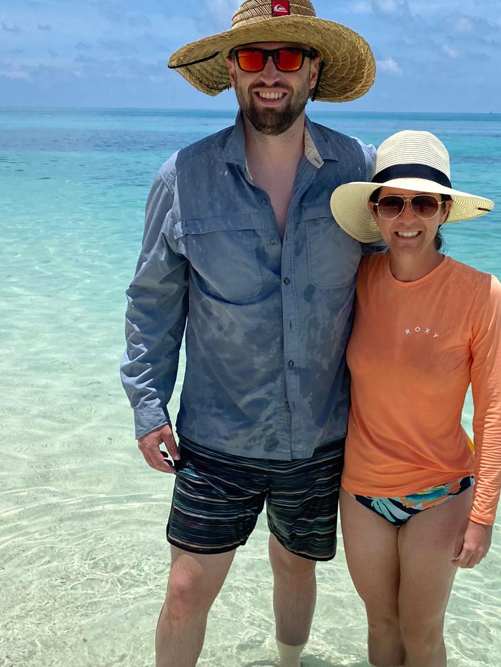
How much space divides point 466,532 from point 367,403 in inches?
21.6

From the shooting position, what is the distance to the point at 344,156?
10.3ft

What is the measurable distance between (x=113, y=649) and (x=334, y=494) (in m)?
1.40

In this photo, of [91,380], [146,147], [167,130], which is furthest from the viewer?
[167,130]

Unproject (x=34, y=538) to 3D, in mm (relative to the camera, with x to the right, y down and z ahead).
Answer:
(-1177, 1121, 4782)

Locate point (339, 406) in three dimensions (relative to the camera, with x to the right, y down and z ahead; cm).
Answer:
(32, 26, 313)

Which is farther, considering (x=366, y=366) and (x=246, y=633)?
(x=246, y=633)

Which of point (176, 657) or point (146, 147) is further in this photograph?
point (146, 147)

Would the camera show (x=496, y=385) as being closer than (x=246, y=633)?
Yes

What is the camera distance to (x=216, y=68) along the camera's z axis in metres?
3.43

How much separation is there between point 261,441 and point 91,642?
1538 mm

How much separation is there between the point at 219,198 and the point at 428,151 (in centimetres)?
71

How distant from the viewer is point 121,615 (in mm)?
4129

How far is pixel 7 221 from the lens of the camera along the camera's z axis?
60.3 ft

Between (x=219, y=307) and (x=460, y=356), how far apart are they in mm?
828

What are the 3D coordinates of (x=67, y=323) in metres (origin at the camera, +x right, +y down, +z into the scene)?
(-1.95, -0.09, 9.60)

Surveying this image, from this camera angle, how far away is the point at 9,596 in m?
4.23

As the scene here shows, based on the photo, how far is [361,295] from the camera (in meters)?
3.06

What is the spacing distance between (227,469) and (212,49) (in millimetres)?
1476

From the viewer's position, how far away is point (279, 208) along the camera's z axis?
3.06m

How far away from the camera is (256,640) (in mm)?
4017

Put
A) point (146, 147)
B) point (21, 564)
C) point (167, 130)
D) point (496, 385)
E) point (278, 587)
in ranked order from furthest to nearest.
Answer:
1. point (167, 130)
2. point (146, 147)
3. point (21, 564)
4. point (278, 587)
5. point (496, 385)

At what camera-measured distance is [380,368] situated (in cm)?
295
